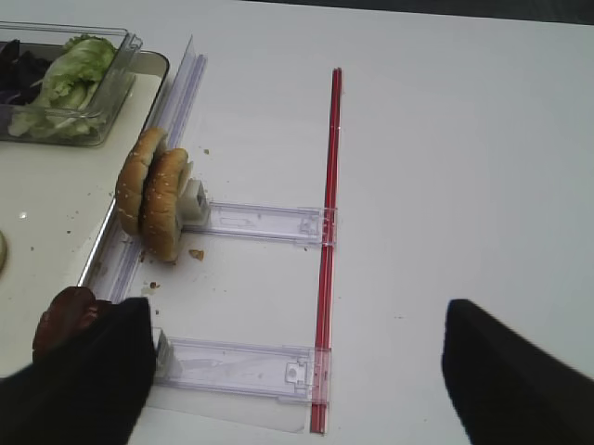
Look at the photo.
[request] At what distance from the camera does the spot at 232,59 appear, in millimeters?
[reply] 551 mm
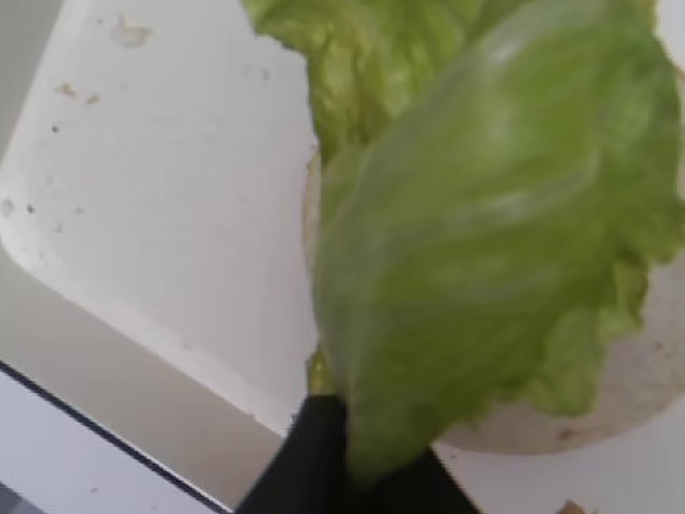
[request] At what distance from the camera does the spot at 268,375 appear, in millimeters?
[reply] 193 mm
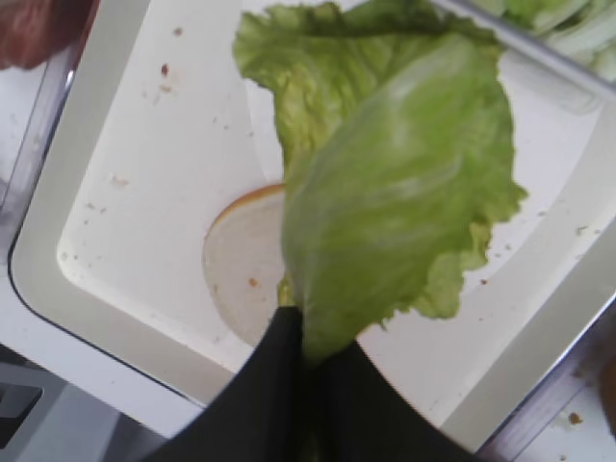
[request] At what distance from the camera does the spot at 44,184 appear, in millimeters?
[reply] 231 mm
